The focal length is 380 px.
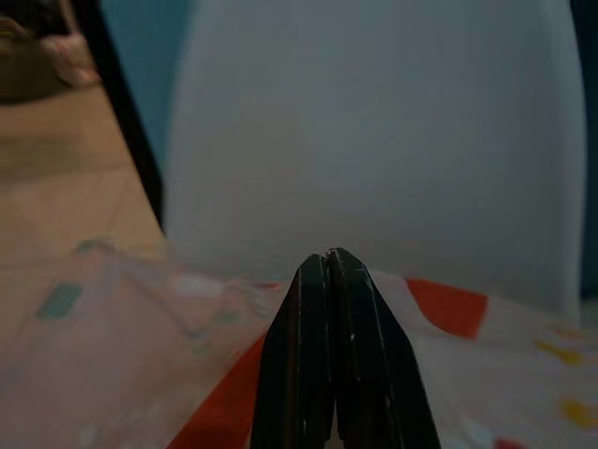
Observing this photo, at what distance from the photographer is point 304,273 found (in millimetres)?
86

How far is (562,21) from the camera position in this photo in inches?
9.59

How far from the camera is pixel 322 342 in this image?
0.233 feet

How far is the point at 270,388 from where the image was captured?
66 millimetres

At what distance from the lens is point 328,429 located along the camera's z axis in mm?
66

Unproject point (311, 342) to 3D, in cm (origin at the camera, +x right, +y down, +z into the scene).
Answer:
(0.2, 2.2, 7.1)

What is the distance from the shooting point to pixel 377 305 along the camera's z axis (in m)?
0.08

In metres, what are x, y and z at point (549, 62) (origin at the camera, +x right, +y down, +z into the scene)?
(0.167, -0.109, 0.253)

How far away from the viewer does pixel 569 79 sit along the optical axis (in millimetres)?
252

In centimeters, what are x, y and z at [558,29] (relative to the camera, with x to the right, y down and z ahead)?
(16.7, -12.7, 24.6)

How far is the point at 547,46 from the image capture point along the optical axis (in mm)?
251

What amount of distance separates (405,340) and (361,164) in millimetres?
248

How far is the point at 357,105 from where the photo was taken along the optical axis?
29.4 centimetres
